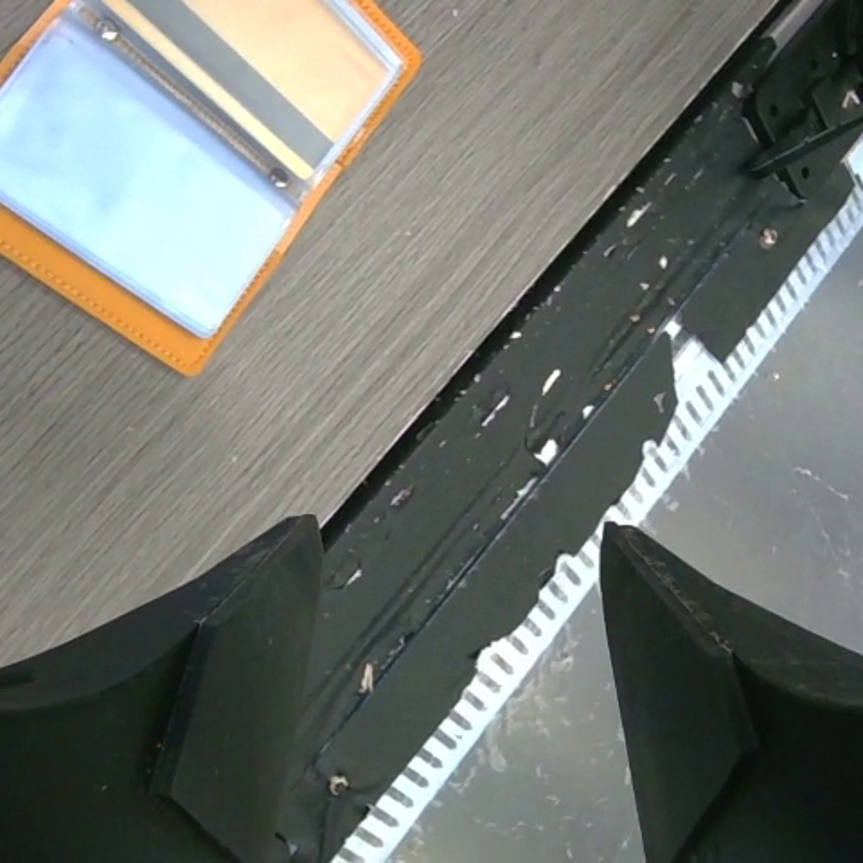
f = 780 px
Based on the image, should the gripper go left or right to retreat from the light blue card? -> Right
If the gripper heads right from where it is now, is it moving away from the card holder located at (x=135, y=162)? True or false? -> True
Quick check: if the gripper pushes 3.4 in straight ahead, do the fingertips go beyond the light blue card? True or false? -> False
